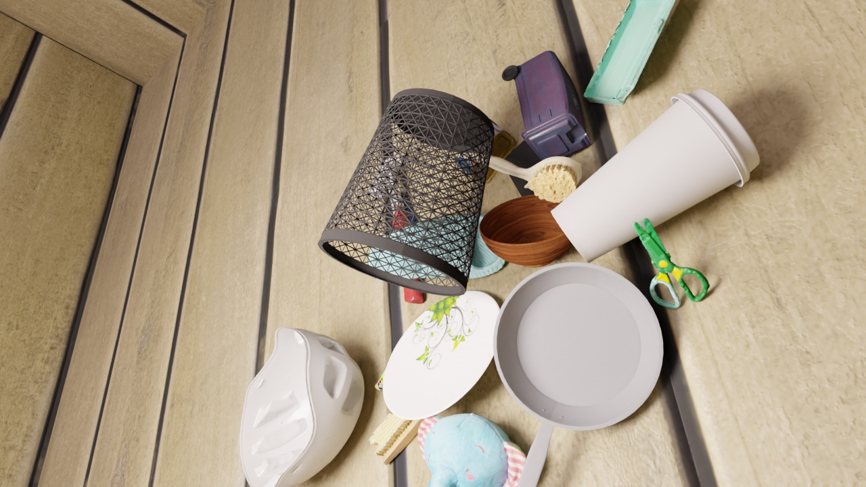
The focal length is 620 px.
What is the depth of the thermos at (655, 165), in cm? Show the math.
Edge pixels: (583, 258), (735, 116)
Actual size parallel to the image plane ≈ 25.1 cm
Size in pixels = sqrt((735 - 583)^2 + (258 - 116)^2) = 208 px
Depth = focal length * actual size / size in pixels = 620 * 25.1 / 208 = 74.8 cm
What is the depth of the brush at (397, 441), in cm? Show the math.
Edge pixels: (422, 419), (383, 462)
Actual size parallel to the image plane ≈ 9.1 cm
Size in pixels = sqrt((422 - 383)^2 + (462 - 419)^2) = 58 px
Depth = focal length * actual size / size in pixels = 620 * 9.1 / 58 = 97.3 cm
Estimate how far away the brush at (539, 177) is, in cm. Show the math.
Edge pixels: (488, 167), (581, 167)
Actual size parallel to the image plane ≈ 14.3 cm
Size in pixels = 581 - 488 = 93 px
Depth = focal length * actual size / size in pixels = 620 * 14.3 / 93 = 95.3 cm
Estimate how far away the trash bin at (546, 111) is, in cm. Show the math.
Edge pixels: (532, 58), (566, 156)
Actual size parallel to the image plane ≈ 16.2 cm
Size in pixels = sqrt((566 - 532)^2 + (156 - 58)^2) = 104 px
Depth = focal length * actual size / size in pixels = 620 * 16.2 / 104 = 96.6 cm
